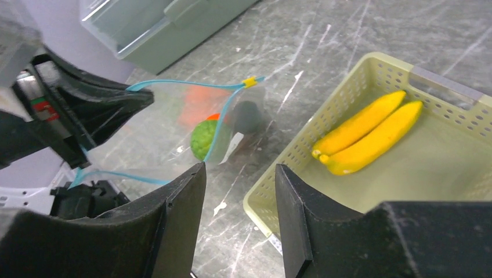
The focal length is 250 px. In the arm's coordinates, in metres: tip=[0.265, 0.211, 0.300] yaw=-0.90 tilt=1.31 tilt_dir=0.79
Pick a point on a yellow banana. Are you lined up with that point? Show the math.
Yellow banana: at (349, 160)
Going straight down, the gripper lands at: (329, 217)
Gap right in the picture ≈ 0.045 m
Gap up in the picture ≈ 0.074 m
Picture right, in the arm's axes = (cos(yaw), sin(yaw)) = (cos(-0.90), sin(-0.90)) = (0.622, -0.783)
Picture up, in the arm's axes = (-sin(yaw), cos(yaw)) = (0.783, 0.622)
Move = gap right · picture right + gap up · picture up = 0.045 · (0.622, -0.783) + 0.074 · (0.783, 0.622) = (0.086, 0.011) m
Target = tip + move = (0.265, 0.211) + (0.086, 0.011) = (0.351, 0.222) m
Distance to move = √(0.086² + 0.011²) = 0.087 m
Lined up (within 0.02 m)? 0.087 ≥ 0.02, so no
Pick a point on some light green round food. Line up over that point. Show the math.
Light green round food: at (203, 131)
Going straight down, the gripper lands at: (329, 217)
Gap right in the picture ≈ -0.150 m
Gap up in the picture ≈ 0.122 m
Picture right, in the arm's axes = (cos(yaw), sin(yaw)) = (cos(-0.90), sin(-0.90)) = (0.622, -0.783)
Picture up, in the arm's axes = (-sin(yaw), cos(yaw)) = (0.783, 0.622)
Move = gap right · picture right + gap up · picture up = -0.150 · (0.622, -0.783) + 0.122 · (0.783, 0.622) = (0.002, 0.193) m
Target = tip + move = (0.265, 0.211) + (0.002, 0.193) = (0.267, 0.404) m
Distance to move = √(0.002² + 0.193²) = 0.193 m
Lined up before the move (within 0.02 m)? 0.193 ≥ 0.02, so no
